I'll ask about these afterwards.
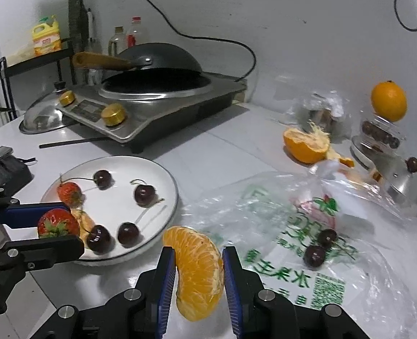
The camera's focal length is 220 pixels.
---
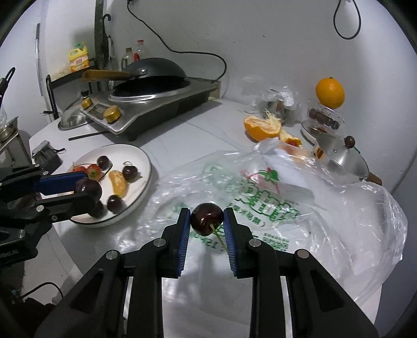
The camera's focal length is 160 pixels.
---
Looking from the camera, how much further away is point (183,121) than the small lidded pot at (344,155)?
0.192 metres.

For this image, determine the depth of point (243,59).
0.491 metres.

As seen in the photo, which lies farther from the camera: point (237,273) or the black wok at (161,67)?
The black wok at (161,67).

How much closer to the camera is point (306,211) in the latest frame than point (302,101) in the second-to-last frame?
0.304 metres.

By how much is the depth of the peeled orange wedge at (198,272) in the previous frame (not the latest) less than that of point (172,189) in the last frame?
0.125 metres.

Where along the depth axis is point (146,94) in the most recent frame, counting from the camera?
0.361 metres.

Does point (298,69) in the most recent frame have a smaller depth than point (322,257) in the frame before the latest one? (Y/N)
N.

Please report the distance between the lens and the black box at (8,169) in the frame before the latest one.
0.289 metres.

